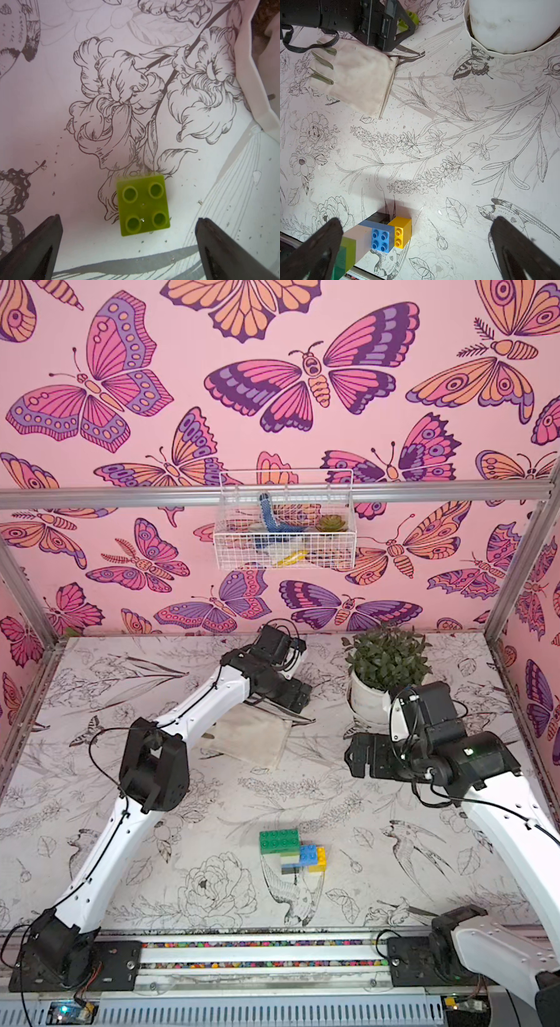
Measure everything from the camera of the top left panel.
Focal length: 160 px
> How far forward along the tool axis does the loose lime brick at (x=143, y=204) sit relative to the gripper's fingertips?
Around 0.6 centimeters forward.
